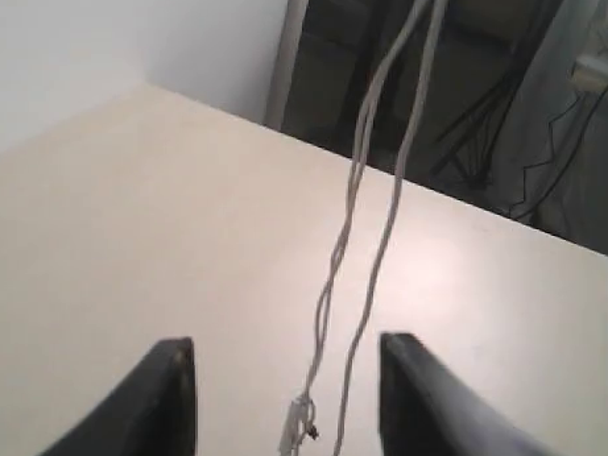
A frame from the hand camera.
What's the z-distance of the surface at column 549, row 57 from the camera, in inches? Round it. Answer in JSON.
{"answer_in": 87}
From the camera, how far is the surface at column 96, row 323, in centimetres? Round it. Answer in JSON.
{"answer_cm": 57}
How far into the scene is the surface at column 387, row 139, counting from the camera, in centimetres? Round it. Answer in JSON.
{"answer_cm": 287}
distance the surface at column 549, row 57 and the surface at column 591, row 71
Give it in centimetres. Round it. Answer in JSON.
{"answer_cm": 62}
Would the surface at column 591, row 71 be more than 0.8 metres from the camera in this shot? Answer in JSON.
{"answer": true}
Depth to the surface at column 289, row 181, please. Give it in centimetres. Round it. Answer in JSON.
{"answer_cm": 83}
